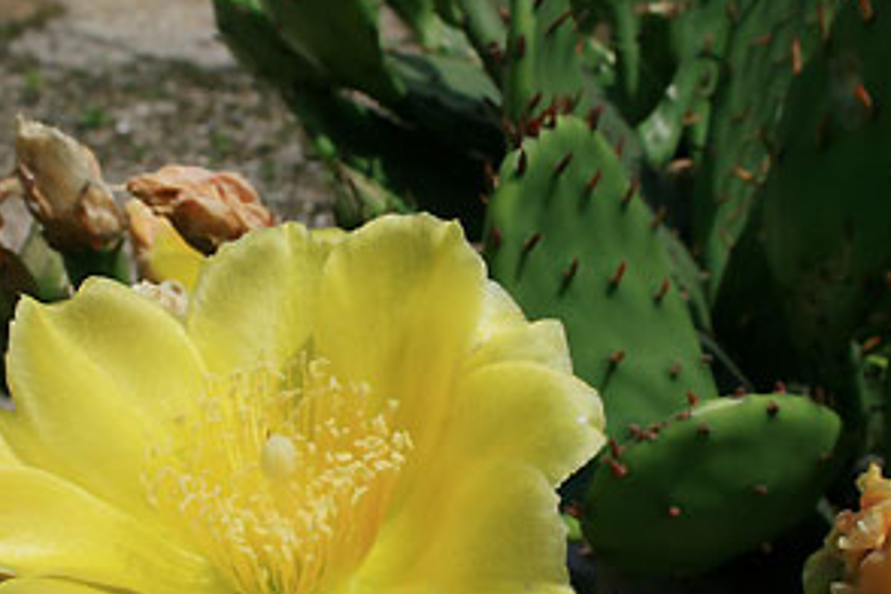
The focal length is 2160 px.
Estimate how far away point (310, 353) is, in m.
0.278
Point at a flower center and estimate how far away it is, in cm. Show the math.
Pixel: (280, 477)
Endpoints: (180, 519), (392, 425)
Span in the image = √((392 - 180)² + (519 - 425)²) = 232 px
True span ≈ 2.9 cm
Depth = focal length × true span / span in the image = 2160 × 2.9 / 232 = 27.0 cm
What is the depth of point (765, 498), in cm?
35.8
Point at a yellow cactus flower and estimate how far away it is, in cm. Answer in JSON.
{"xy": [271, 501], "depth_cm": 27.2}
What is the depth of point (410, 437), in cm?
26.7
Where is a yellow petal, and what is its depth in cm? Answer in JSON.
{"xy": [53, 537], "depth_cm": 25.8}
